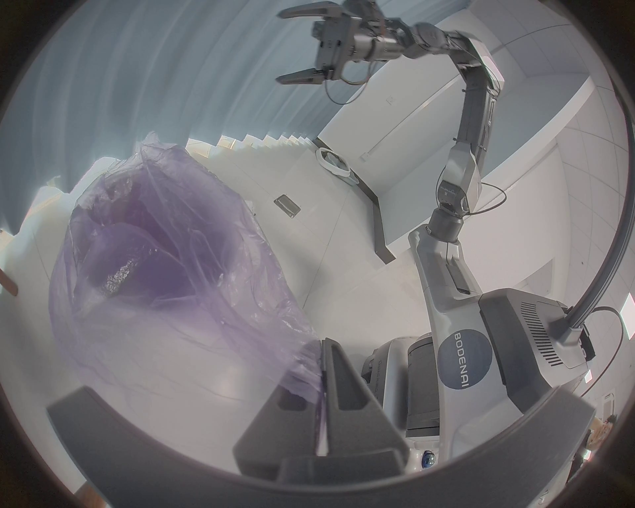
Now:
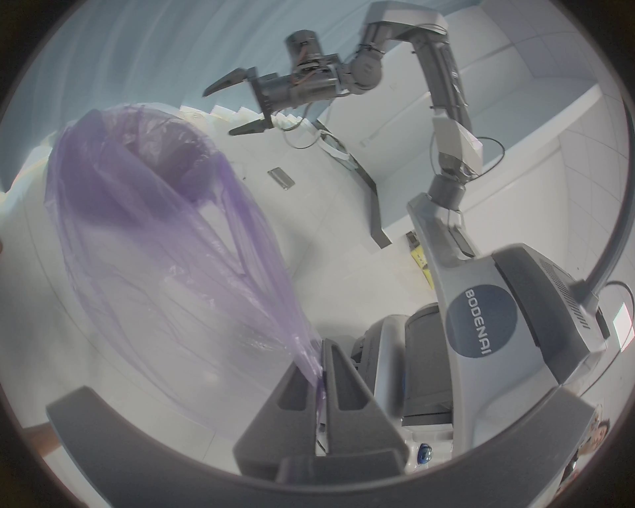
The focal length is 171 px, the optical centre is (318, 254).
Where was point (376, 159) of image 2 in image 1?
[377, 172]
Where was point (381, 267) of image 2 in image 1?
[386, 283]
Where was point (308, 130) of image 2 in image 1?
[309, 149]
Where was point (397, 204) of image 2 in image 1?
[399, 218]
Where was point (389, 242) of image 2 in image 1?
[393, 258]
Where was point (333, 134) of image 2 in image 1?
[333, 151]
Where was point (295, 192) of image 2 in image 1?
[301, 218]
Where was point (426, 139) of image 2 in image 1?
[424, 150]
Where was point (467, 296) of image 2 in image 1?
[455, 338]
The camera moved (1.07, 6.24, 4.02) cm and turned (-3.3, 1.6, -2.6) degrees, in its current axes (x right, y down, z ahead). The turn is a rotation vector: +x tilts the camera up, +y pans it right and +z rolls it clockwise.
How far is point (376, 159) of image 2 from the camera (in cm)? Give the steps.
In image 1: (377, 172)
Lens distortion: too large to triangulate
Depth by eye ~ 177.6 cm
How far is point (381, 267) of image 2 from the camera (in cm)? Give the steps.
In image 1: (386, 283)
Lens distortion: small
Corrected for the turn = (386, 283) rotated by (3.3, -1.6, 2.6) degrees = (379, 276)
Shift in y = 276 - 267 = 9 px, too small to triangulate
Depth by eye ~ 102.8 cm
